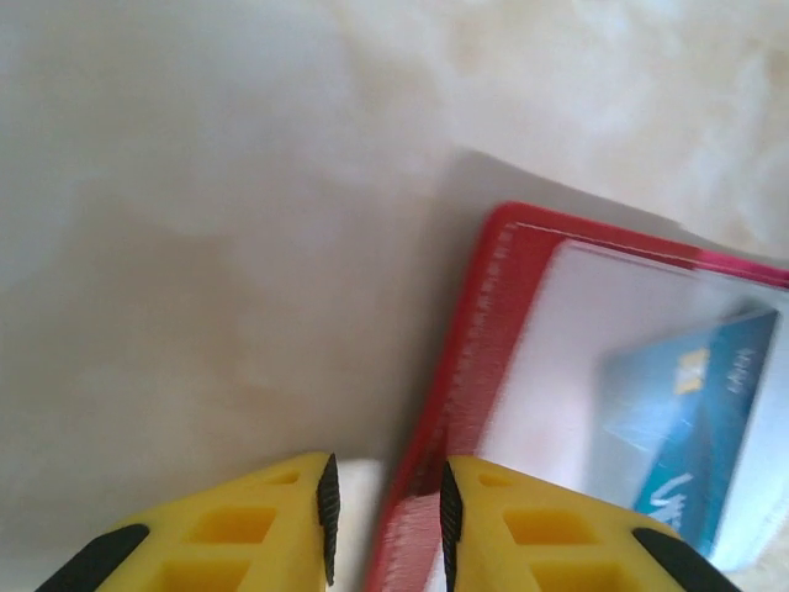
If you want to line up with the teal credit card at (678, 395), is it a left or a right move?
right
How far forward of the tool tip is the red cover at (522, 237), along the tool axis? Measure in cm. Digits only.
1.5
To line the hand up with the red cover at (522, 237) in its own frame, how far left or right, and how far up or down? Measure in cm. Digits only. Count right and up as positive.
2.4, 4.4
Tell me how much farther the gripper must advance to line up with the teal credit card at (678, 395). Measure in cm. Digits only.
3.2
